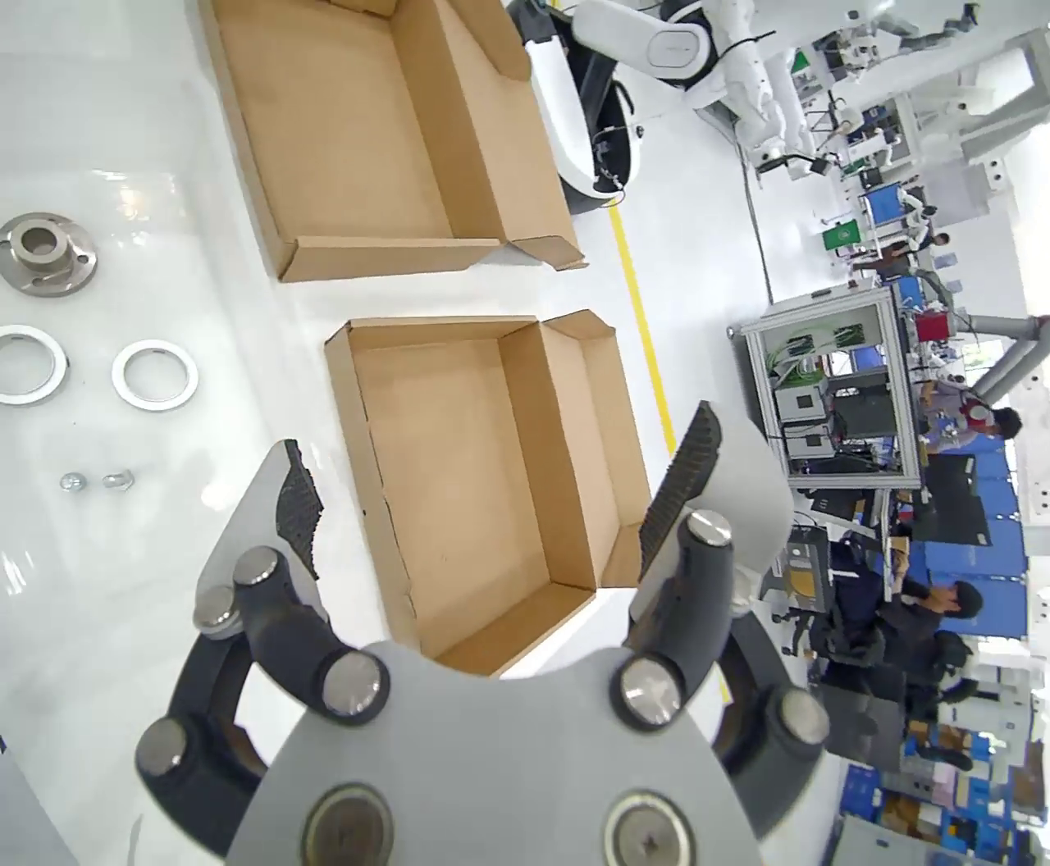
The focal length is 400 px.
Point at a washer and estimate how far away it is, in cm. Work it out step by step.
Location: (129, 353)
Endpoints: (155, 339), (155, 412)
Apparent size = 412 - 339 = 73 px
Physical size: about 5.1 cm
Distance from the camera = focal length * physical size / apparent size = 400 * 5.1 / 73 = 27.9 cm
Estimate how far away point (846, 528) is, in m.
2.430
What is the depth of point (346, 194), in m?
0.375
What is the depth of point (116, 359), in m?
0.257
